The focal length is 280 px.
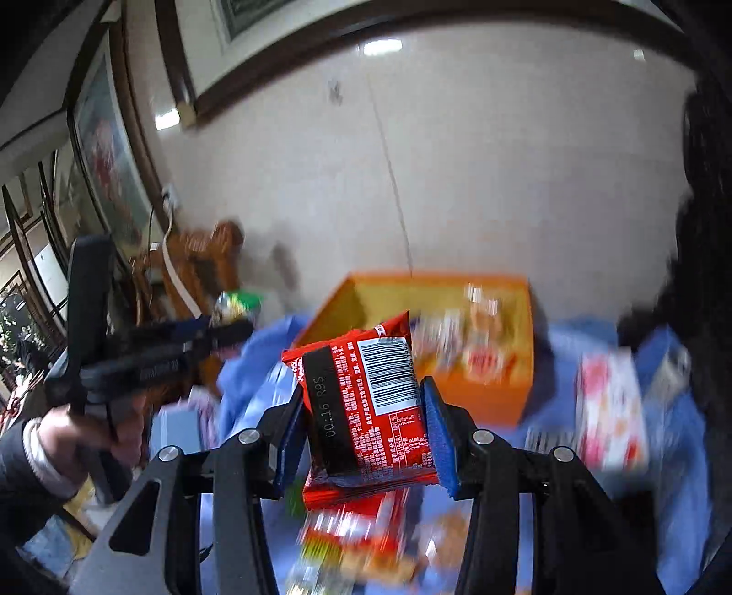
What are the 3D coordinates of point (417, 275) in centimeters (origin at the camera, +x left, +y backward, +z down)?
(-9.1, -50.2, -6.5)

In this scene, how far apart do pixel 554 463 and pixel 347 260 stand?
519mm

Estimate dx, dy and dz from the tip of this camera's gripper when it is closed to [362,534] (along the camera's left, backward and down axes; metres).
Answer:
(0.007, -0.100, 0.198)

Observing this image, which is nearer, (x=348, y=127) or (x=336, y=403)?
(x=336, y=403)

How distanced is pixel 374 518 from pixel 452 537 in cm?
9.0

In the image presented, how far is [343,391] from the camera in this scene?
0.107 m

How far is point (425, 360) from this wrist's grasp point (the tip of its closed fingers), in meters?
0.334

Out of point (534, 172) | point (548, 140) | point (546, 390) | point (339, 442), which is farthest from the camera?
point (546, 390)

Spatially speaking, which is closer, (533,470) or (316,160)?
(533,470)

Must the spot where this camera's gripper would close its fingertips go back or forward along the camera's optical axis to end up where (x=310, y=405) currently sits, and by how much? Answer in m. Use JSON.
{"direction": "back", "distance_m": 0.025}

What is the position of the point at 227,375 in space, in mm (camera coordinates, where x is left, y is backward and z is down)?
(299, -538, 137)

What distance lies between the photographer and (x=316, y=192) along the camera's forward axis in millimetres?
477

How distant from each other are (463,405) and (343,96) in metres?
0.481

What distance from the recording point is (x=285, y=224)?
54.9 centimetres

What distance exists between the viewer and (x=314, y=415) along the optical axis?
0.103m

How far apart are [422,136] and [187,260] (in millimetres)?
556

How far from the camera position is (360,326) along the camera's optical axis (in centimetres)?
58.8

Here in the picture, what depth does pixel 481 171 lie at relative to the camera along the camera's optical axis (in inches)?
13.64

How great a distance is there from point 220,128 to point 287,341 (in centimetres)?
49.9

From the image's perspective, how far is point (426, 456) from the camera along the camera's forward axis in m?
0.099

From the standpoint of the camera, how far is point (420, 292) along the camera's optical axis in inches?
20.30

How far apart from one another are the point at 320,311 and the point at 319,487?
38.5 cm

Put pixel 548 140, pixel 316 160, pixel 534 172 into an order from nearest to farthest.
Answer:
1. pixel 548 140
2. pixel 534 172
3. pixel 316 160

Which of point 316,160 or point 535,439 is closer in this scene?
point 535,439

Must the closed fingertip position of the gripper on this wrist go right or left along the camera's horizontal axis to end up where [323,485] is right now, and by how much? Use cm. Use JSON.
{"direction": "left", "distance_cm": 1.9}

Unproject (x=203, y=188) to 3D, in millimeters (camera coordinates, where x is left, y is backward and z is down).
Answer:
(413, -572, -311)

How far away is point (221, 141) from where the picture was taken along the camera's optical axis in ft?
1.541
